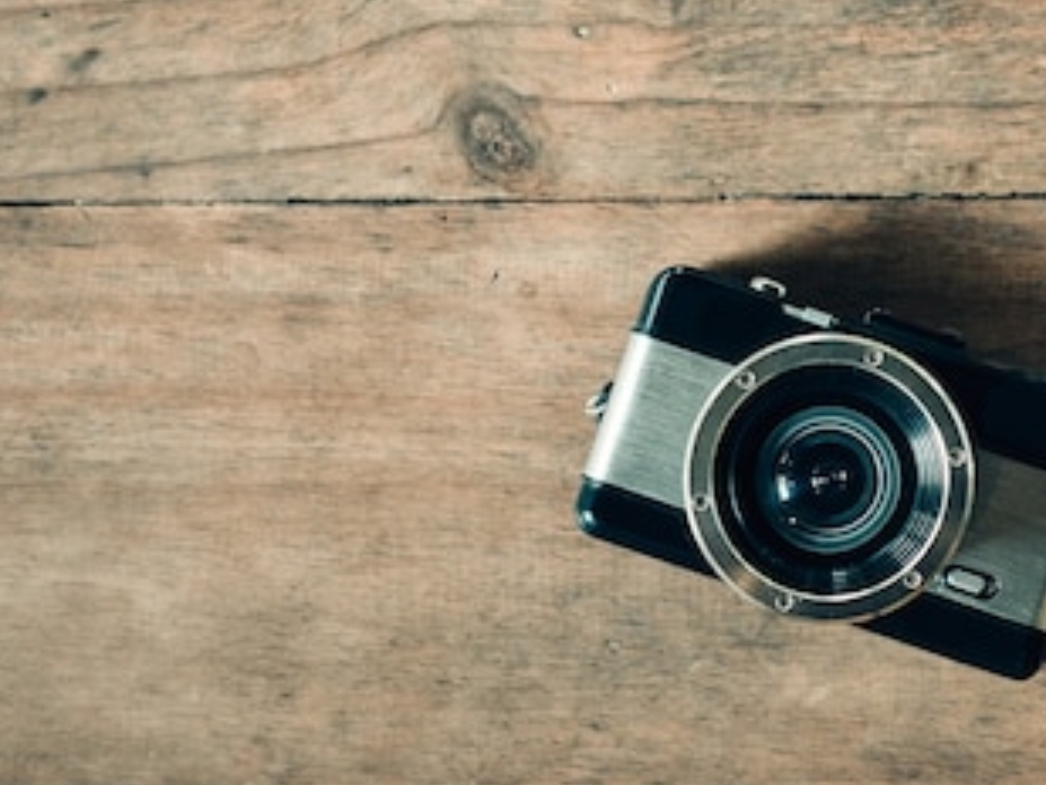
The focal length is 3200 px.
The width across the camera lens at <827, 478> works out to 5.4 centimetres.
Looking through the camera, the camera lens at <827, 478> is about 61.9 centimetres away.
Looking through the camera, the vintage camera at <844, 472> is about 62.0 centimetres away.
